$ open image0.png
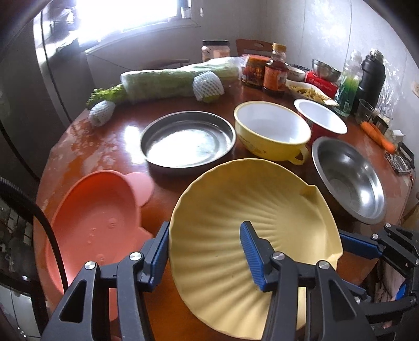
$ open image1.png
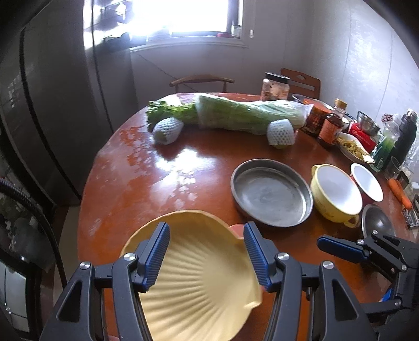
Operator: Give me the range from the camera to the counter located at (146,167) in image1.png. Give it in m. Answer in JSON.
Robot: {"result_m": 0.284}
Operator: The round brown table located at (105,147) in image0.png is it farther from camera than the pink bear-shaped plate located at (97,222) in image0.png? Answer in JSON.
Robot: {"result": true}
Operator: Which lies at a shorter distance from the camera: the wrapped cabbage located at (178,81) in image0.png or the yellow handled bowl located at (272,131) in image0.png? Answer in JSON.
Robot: {"result": "yellow handled bowl"}
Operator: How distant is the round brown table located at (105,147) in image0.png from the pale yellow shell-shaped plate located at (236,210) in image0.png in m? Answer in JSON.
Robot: {"result_m": 0.255}
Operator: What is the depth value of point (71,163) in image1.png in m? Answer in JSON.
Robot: {"result_m": 0.723}
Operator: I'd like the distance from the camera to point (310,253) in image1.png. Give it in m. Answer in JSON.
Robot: {"result_m": 0.180}
